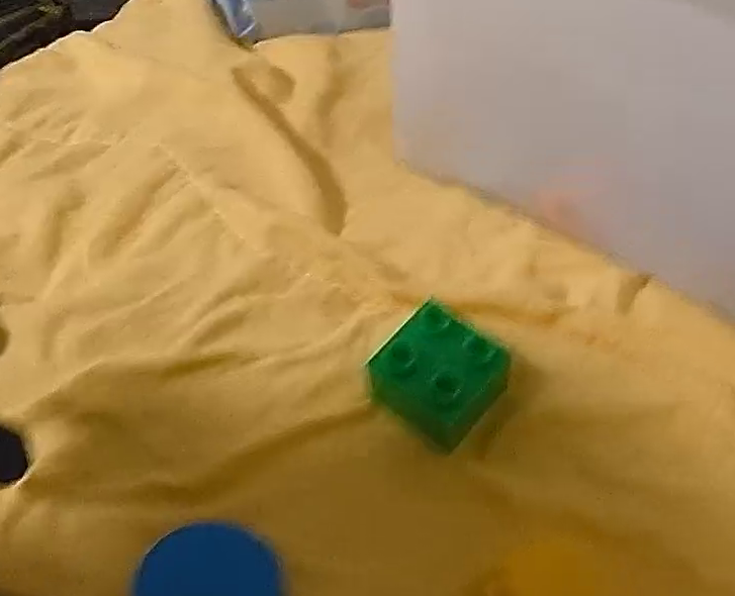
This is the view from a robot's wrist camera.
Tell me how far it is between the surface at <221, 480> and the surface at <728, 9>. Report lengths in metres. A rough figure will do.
about 0.20 m
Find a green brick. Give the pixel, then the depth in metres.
<442, 375>, 0.21 m
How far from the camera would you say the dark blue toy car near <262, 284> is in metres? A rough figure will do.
not in this picture
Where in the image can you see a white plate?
can't see any white plate
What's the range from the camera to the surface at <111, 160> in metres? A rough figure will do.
about 0.32 m
